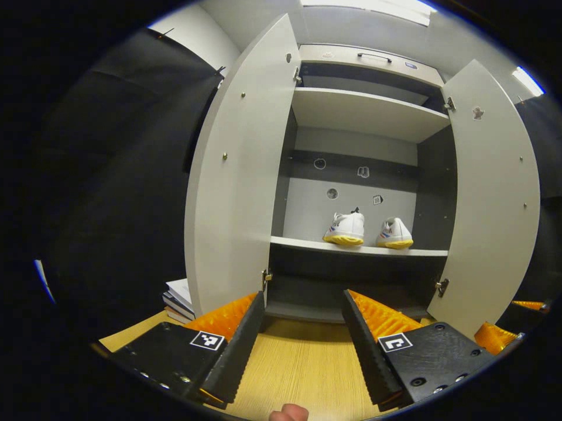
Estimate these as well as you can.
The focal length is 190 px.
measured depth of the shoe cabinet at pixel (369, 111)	489 mm
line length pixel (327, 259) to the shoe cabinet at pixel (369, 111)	644 mm
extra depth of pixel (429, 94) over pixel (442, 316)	152 mm
